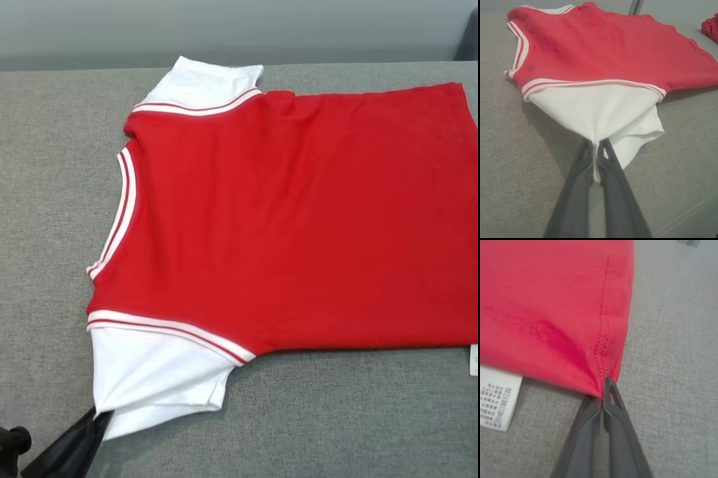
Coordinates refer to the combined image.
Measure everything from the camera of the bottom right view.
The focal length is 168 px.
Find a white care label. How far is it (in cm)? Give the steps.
Position in the image: (490, 398)
Edge pixels: (483, 426), (498, 370)
Size in pixels = sqrt((498 - 483)**2 + (426 - 370)**2) = 58 px
Physical size ~ 2.9 cm
Depth = focal length * physical size / size in pixels = 168 * 2.9 / 58 = 8.4 cm
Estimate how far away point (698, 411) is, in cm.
10.2
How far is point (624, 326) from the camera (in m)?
0.12
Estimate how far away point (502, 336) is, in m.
0.10
